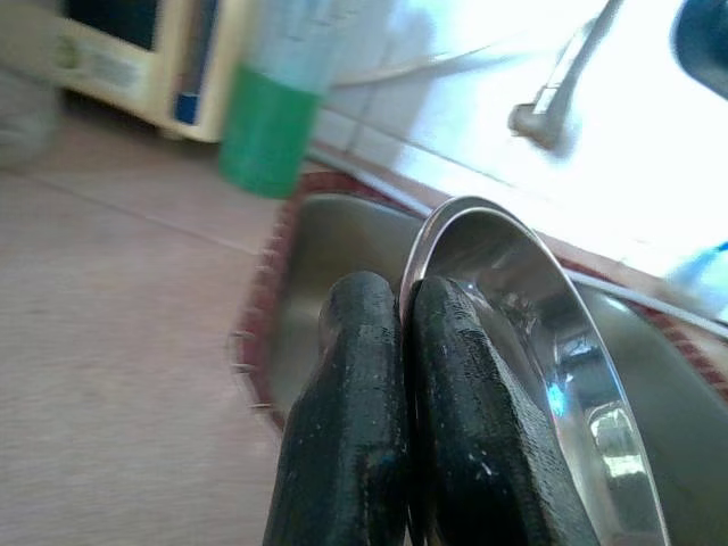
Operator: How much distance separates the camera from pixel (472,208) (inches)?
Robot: 6.1 in
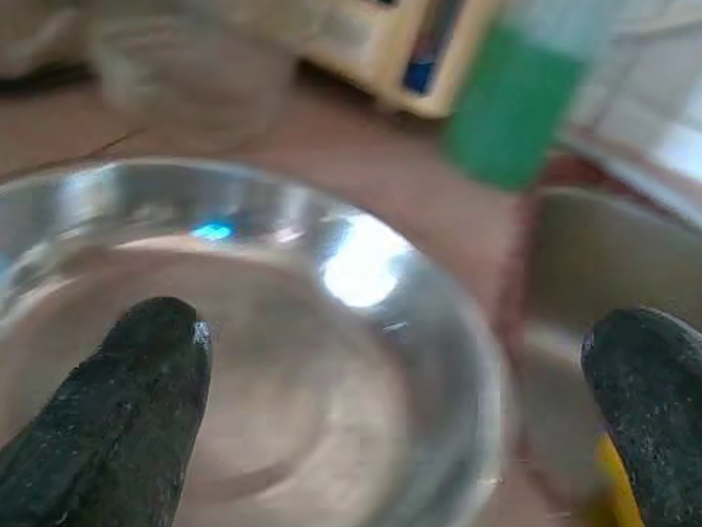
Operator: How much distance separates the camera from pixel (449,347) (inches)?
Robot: 7.5 in
